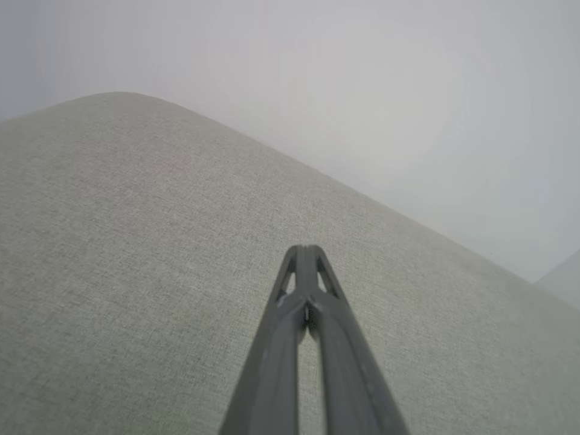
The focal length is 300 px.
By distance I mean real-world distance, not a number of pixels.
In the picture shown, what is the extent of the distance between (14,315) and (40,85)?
27.05 inches

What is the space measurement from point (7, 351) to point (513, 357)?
40.5 cm

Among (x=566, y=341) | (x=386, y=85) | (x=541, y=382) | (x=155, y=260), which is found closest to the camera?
(x=155, y=260)

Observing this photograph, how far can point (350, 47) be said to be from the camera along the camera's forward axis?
511 millimetres

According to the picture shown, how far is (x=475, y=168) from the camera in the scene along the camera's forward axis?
60.1 cm

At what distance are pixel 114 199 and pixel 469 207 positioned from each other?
2.253 feet

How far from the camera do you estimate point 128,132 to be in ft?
1.127

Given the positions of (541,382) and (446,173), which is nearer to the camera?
(541,382)

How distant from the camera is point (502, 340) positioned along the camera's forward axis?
30.4cm

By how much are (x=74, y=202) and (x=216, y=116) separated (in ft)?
1.383

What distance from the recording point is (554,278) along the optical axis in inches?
29.92

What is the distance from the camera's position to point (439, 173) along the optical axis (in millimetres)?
619

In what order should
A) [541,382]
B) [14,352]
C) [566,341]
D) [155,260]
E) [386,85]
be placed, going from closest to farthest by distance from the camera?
[14,352], [155,260], [541,382], [566,341], [386,85]

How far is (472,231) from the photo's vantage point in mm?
685

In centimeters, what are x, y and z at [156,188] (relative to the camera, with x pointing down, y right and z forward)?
(-2.7, -12.3, 27.7)

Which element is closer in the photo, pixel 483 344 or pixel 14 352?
pixel 14 352

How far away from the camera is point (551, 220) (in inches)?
25.37

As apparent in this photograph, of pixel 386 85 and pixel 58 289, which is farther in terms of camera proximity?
pixel 386 85

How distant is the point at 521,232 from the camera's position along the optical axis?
0.672 metres

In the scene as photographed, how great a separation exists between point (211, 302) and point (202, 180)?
0.482ft

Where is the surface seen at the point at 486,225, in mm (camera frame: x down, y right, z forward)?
(20, 464, 673)

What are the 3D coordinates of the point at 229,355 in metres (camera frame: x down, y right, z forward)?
(0.087, -0.038, 0.191)

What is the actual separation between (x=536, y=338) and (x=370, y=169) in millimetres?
407
